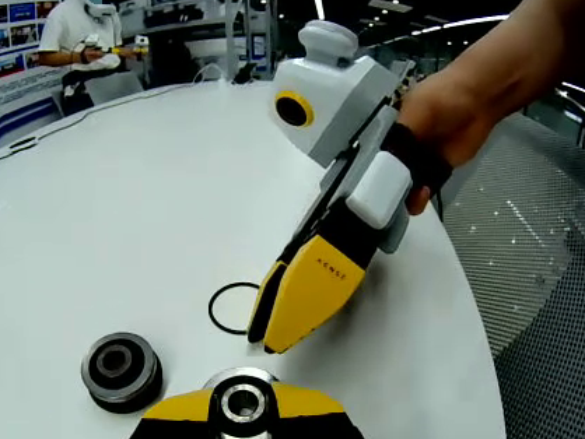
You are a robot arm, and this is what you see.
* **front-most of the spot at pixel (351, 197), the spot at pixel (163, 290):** spot at pixel (351, 197)
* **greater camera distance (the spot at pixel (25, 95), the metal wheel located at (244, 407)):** spot at pixel (25, 95)
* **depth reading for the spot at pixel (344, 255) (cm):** 12.5
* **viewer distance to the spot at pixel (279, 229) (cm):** 26.2
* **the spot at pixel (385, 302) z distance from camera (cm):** 19.5
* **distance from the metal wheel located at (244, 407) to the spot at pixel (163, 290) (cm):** 10.8
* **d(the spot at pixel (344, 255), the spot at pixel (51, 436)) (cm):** 17.7
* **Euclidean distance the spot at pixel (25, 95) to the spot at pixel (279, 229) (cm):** 260.0
